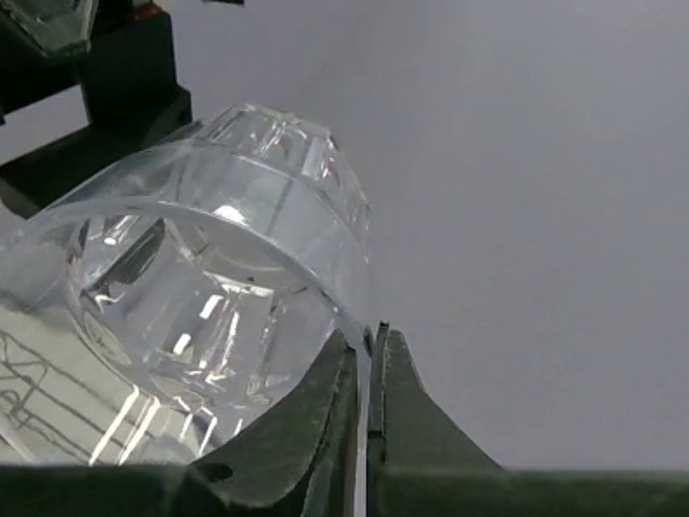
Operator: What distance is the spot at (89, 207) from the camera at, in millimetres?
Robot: I'd estimate 131 millimetres.
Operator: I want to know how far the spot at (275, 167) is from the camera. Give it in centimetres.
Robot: The spot at (275, 167) sits about 15.8 centimetres away.
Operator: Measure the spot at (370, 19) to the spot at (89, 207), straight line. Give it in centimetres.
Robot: Best guess: 84.5 centimetres.
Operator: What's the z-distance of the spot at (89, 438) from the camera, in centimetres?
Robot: Maybe 16.3 centimetres.
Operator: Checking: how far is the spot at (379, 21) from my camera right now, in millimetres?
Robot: It's roughly 903 millimetres from the lens.
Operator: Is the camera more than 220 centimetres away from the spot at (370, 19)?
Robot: No
